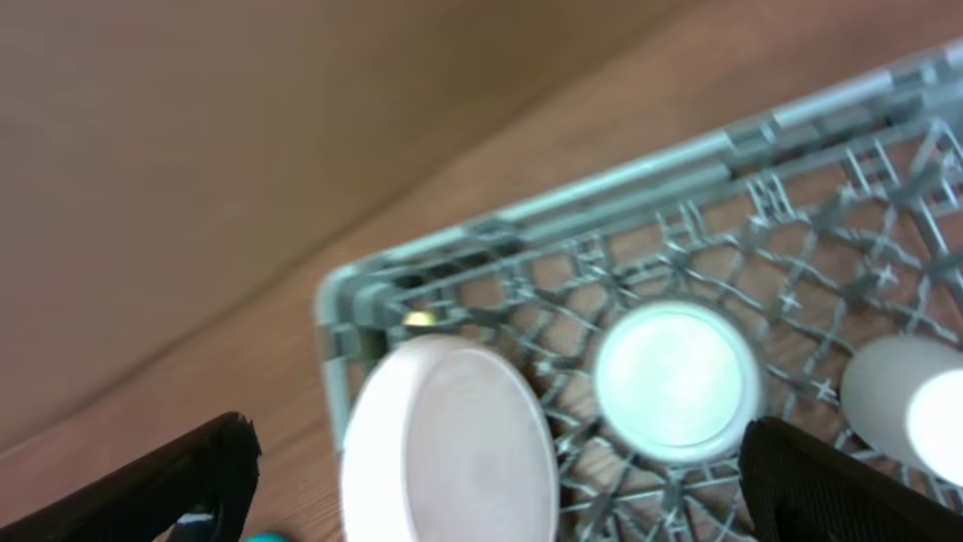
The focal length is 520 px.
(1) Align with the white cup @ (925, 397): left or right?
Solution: right
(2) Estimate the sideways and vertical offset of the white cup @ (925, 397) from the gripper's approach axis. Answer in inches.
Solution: right 8.2 inches, down 3.8 inches
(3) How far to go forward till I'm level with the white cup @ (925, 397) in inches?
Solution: 5.0 inches
